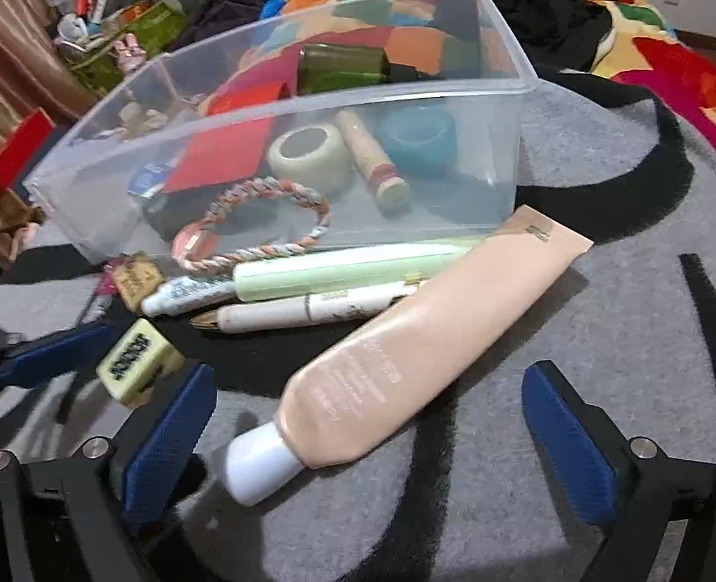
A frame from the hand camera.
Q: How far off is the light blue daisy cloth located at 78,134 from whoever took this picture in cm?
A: I can't tell, because I don't see any light blue daisy cloth.
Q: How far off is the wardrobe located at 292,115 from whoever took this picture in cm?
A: I don't see a wardrobe.
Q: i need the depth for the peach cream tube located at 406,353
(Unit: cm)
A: About 11.9 centimeters from the camera.
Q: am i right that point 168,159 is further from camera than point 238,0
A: No
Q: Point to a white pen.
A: 311,311
